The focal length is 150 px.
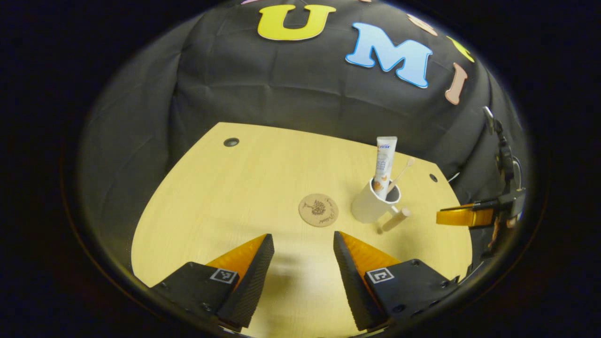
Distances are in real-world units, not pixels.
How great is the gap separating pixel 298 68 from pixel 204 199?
0.583 m

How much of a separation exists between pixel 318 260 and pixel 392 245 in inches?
7.75

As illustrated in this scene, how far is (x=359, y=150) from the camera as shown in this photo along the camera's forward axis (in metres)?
0.585

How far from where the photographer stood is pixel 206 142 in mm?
479

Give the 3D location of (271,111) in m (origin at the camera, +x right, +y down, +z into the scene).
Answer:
(-0.130, -0.308, 0.591)

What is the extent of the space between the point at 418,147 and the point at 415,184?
12.62 inches

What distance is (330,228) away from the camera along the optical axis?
321 mm

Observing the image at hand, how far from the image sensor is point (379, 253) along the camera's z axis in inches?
3.63

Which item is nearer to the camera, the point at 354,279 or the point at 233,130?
the point at 354,279

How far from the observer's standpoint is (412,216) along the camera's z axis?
1.156ft

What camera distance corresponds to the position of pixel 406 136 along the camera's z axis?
598mm

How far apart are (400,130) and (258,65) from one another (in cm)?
70.1

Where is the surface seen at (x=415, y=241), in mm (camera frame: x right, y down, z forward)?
(315, 215, 287)

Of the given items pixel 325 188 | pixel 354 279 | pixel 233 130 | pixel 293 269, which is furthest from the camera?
pixel 233 130

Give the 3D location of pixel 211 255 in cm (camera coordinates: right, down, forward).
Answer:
(-18.3, 19.0, 22.3)

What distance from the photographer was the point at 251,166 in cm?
43.2

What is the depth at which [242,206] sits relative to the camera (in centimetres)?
33.0

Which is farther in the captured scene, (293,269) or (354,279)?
(293,269)

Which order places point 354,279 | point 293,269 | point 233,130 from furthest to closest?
point 233,130 > point 293,269 > point 354,279

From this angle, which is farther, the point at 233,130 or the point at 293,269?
the point at 233,130

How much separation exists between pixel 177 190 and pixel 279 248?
322 mm

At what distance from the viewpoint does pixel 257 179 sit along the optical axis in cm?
40.1

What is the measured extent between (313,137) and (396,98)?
1.399 ft
